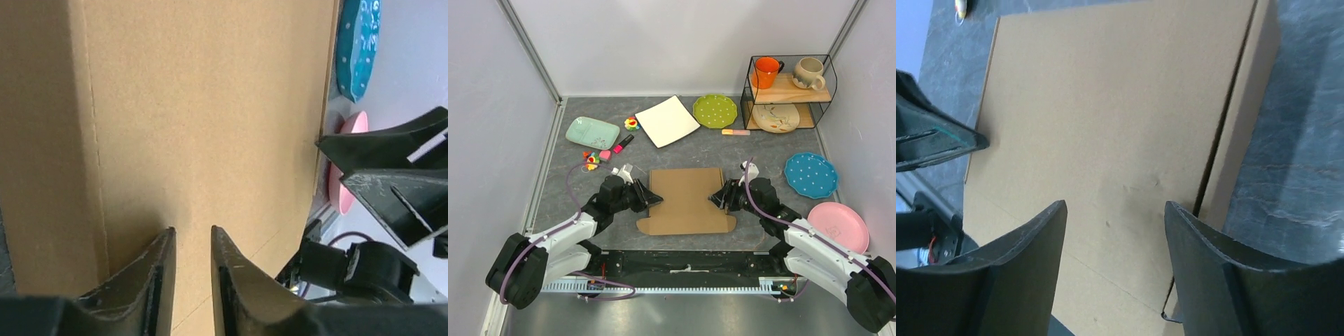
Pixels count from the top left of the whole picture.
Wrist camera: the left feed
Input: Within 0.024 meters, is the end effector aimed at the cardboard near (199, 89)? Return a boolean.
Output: false
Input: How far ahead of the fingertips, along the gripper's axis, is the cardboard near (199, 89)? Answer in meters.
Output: Close to 0.046 meters.
